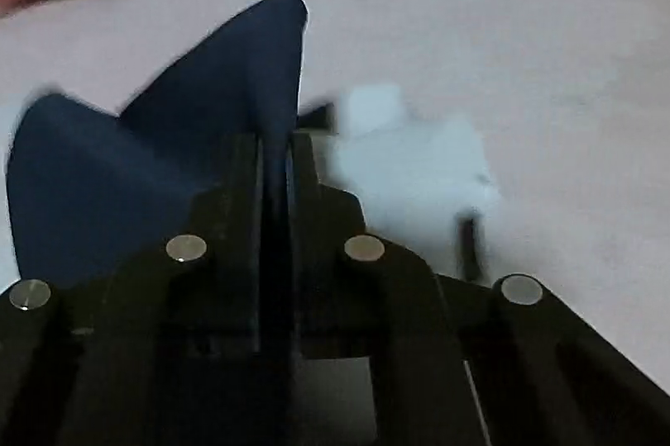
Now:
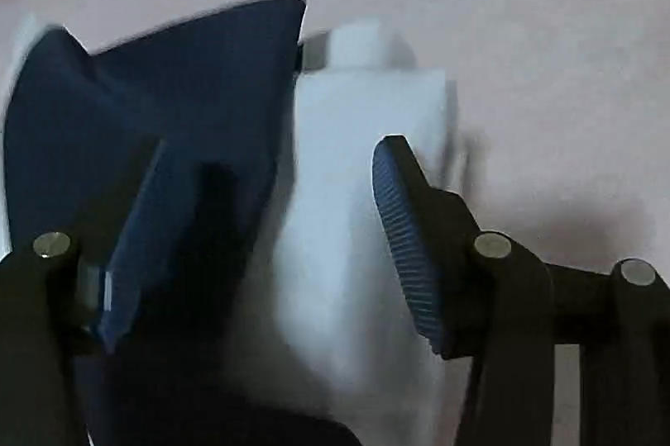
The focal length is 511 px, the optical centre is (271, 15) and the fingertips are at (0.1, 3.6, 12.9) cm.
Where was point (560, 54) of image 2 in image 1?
[527, 103]
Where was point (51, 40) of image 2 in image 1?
[52, 97]
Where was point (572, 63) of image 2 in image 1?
[539, 110]
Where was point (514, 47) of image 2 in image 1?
[486, 98]
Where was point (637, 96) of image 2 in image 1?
[600, 137]
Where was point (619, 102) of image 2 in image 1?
[584, 143]
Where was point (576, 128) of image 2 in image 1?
[550, 168]
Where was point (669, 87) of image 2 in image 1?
[628, 128]
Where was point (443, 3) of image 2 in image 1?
[417, 58]
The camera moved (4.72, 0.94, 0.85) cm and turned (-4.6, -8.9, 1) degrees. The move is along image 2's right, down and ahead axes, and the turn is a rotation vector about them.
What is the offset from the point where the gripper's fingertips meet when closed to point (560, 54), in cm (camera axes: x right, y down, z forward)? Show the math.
In image 1: (527, 103)
Lens distortion: noticeable, but triangulation still works here
Corrected for the turn = (527, 103) rotated by (4.6, 8.9, -1) degrees = (633, 62)
Shift in x = 633 - 560 = 73 px
Pixels from centre = 633 - 271 = 362 px
Depth = (focal length * move right - pixels from centre * move ahead) / shift = (511 * 4.72 - 362 * 0.85) / 73 = (2411.92 - 307.7) / 73 = 2104.22 / 73 = 28.8 cm
Right of the camera ~ 18.5 cm
Down from the camera ~ 2.5 cm
Offset = (right, down, depth) - fingertips = (18.5, 2.5, 28.8) - (0.1, 3.6, 12.9) = (18.4, -1.1, 15.9) cm
Between the fingers? no
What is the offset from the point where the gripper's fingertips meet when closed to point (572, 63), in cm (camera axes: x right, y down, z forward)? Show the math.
In image 1: (539, 110)
Lens distortion: noticeable, but triangulation still works here
Corrected for the turn = (539, 110) rotated by (4.6, 8.9, -1) degrees = (647, 70)
Shift in x = 647 - 572 = 75 px
Pixels from centre = 647 - 271 = 376 px
Depth = (focal length * move right - pixels from centre * move ahead) / shift = (511 * 4.72 - 376 * 0.85) / 75 = (2411.92 - 319.6) / 75 = 2092.32 / 75 = 27.9 cm
Right of the camera ~ 18.9 cm
Down from the camera ~ 3.0 cm
Offset = (right, down, depth) - fingertips = (18.9, 3.0, 27.9) - (0.1, 3.6, 12.9) = (18.8, -0.6, 15.0) cm
Between the fingers? no
